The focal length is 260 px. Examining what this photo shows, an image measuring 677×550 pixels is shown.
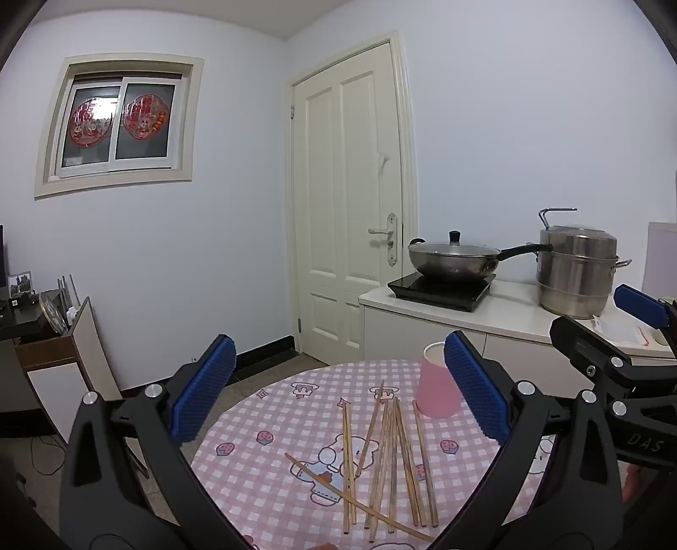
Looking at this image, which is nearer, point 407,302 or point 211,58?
point 407,302

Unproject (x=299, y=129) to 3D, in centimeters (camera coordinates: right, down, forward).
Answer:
(-27.7, -88.4, 158.7)

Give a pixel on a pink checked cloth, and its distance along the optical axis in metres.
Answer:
[270, 478], 0.243 metres

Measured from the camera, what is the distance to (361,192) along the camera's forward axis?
1.340 metres

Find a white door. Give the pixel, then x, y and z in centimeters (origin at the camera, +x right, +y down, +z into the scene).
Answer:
(351, 202), at (5.8, -31.5, 139.4)

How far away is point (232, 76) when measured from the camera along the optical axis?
133.6 cm

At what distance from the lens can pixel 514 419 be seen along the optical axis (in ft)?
0.177

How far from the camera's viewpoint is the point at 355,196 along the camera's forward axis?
1374 millimetres

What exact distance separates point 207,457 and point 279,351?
1.666 metres

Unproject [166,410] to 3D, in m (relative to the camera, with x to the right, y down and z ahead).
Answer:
(-0.053, 0.046, 0.057)

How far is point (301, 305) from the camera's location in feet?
5.998

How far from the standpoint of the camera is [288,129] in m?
1.651

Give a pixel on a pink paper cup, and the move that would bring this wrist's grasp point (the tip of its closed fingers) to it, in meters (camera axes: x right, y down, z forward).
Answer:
(436, 387), offset (0.146, 0.159, 0.219)

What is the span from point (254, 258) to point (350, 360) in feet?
2.965

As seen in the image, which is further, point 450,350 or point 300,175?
point 300,175

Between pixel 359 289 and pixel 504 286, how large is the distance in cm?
79.4

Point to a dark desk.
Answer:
(26, 321)

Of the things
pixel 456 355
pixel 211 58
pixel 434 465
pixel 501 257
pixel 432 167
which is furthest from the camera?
pixel 211 58

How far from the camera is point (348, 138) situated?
1344mm

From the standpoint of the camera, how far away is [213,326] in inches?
58.33

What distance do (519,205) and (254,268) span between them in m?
1.536
